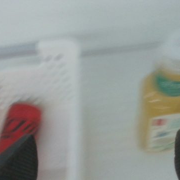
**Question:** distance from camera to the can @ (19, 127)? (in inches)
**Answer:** About 14.3 inches.

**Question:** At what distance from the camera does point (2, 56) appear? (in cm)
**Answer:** About 31.4 centimetres.

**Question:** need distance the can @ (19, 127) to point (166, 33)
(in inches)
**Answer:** About 12.9 inches.

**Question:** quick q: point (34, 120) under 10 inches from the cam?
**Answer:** Nope.

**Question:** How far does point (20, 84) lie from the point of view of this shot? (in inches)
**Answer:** About 14.4 inches.

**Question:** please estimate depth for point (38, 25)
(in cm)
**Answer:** About 42.4 centimetres.

